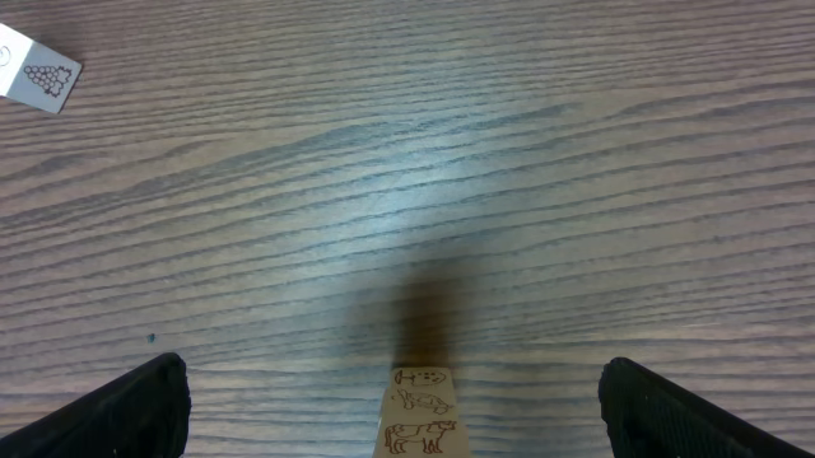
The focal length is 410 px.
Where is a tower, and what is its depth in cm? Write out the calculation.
Location: (420, 414)
Edges: (381, 412), (457, 412)
Span in pixels = 457 − 381 = 76 px
Actual span ≈ 2.8 cm
Distance = focal length × actual span ÷ span in pixels = 410 × 2.8 ÷ 76 = 15.1 cm
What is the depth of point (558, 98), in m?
0.21
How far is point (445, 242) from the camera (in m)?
0.21
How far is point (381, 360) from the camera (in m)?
0.21
